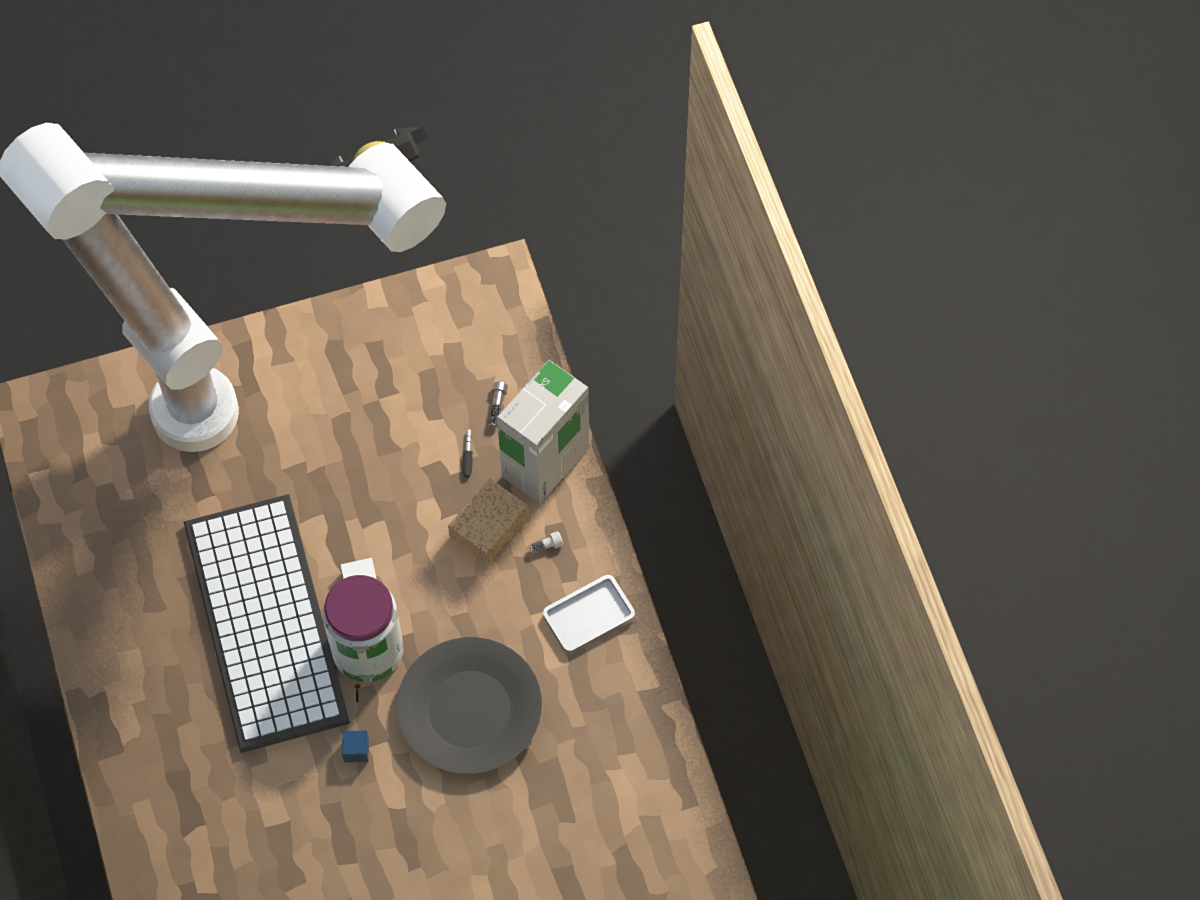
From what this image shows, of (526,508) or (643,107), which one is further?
(643,107)

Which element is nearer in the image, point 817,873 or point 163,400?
point 163,400

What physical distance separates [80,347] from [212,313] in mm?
202

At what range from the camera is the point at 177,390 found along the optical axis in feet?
10.493

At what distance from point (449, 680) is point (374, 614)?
15.7cm

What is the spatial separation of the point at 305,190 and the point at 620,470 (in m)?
1.201

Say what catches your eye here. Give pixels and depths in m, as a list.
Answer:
- plug [467,456]: 3.284 m
- plate [469,705]: 3.152 m

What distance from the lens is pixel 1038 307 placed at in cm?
408.1

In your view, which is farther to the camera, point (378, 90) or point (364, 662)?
point (378, 90)

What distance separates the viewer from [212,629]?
10.446 ft

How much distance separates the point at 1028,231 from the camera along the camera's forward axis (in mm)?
4139

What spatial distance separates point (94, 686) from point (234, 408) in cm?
37.8

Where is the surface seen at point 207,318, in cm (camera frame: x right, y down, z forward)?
(-59.0, -19.8, 407.8)

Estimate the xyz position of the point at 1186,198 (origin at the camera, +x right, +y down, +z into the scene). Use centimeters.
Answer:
(90.0, -38.6, 416.3)

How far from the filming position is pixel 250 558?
126.91 inches

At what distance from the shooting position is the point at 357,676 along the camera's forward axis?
3150 millimetres

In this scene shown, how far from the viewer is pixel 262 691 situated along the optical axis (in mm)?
3147

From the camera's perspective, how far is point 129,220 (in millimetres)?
4152
